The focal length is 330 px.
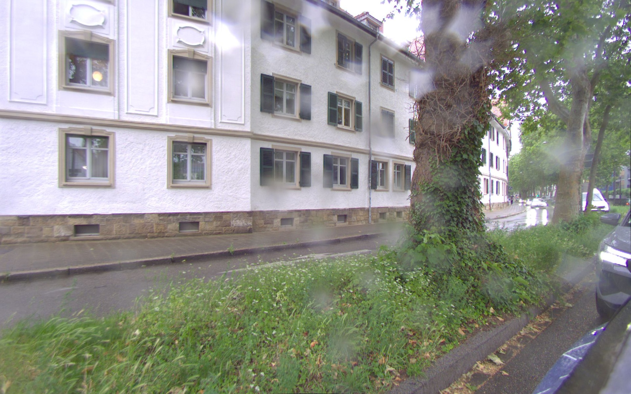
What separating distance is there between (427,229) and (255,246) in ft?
21.6

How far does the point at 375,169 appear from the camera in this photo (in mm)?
17933

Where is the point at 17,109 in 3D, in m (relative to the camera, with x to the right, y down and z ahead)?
(-8.92, -2.46, 9.89)

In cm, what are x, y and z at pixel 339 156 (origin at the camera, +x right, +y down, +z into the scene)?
(141, -177, 1635)

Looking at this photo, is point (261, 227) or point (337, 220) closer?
point (261, 227)

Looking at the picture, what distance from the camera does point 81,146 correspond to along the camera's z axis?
35.2 ft

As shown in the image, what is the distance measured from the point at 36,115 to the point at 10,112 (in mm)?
611

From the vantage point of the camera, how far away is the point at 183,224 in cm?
1191

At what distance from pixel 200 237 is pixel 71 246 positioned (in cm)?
366

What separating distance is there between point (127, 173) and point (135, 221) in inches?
62.1

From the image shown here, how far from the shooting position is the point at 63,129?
10341 mm

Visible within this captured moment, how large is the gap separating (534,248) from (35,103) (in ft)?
46.2

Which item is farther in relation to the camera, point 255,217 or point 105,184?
point 255,217

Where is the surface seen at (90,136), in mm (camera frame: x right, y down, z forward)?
(-7293, -1812, 10786)

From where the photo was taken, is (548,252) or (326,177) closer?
(548,252)

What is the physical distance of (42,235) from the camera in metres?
10.1

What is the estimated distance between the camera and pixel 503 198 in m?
41.2

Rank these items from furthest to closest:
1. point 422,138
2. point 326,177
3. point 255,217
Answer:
point 326,177 > point 255,217 > point 422,138

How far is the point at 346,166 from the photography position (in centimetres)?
1680

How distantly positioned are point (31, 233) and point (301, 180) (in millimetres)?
9474

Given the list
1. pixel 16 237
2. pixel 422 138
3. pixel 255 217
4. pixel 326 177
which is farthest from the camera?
pixel 326 177

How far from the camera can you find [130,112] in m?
11.1

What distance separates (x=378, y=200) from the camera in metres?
18.4
